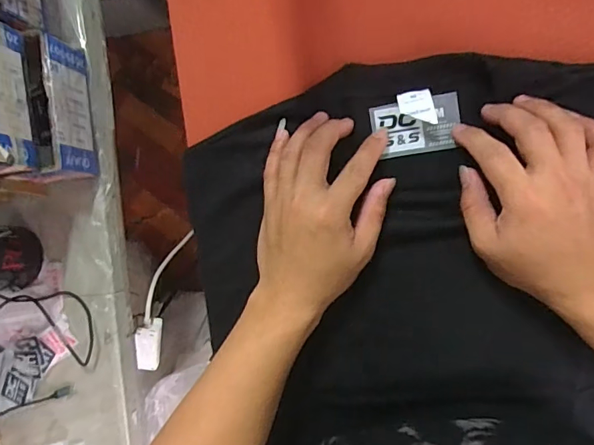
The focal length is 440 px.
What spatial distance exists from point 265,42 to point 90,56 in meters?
0.30

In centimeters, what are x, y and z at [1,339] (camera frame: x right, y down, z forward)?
(-39.2, 15.5, 58.7)

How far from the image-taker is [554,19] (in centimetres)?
34.2

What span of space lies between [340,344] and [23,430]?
1.653 ft

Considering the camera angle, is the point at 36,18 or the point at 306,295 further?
the point at 36,18

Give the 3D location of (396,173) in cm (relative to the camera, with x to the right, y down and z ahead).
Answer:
(7.9, -3.9, 35.5)

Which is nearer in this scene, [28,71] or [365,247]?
[365,247]

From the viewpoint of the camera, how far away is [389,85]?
0.35 meters

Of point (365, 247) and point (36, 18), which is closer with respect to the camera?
point (365, 247)

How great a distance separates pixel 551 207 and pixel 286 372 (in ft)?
0.73

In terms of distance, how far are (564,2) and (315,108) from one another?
0.20 meters

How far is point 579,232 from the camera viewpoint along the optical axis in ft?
0.97

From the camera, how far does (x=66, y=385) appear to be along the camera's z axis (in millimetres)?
588

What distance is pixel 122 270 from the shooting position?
23.26 inches

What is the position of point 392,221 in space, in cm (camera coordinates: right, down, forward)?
(7.8, -0.1, 36.4)

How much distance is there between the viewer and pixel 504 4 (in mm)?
350

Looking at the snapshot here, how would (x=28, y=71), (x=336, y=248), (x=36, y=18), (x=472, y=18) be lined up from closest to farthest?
(x=336, y=248) < (x=472, y=18) < (x=28, y=71) < (x=36, y=18)

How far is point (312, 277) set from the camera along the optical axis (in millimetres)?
328

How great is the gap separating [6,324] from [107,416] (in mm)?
182

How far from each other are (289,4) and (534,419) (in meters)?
0.40

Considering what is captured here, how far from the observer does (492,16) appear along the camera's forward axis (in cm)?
35.4

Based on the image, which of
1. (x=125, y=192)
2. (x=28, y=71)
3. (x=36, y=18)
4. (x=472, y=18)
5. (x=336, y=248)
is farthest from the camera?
(x=125, y=192)

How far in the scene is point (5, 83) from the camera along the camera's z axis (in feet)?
1.45
